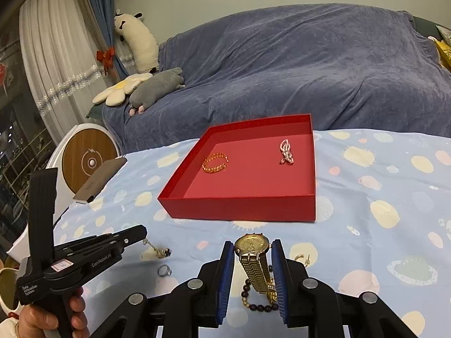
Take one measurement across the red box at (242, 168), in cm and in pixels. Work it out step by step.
True size ≈ 25.0 cm
Edges: (177, 168), (314, 168)
Apparent size = 314 - 177 = 137 px
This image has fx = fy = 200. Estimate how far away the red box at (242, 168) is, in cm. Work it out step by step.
Depth = focal length * true size / apparent size = 200 * 25.0 / 137 = 36.5 cm
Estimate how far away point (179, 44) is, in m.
1.215
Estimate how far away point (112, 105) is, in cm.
102.6
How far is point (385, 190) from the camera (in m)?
0.259
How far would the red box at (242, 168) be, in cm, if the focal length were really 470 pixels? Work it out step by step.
Depth = focal length * true size / apparent size = 470 * 25.0 / 137 = 85.8 cm
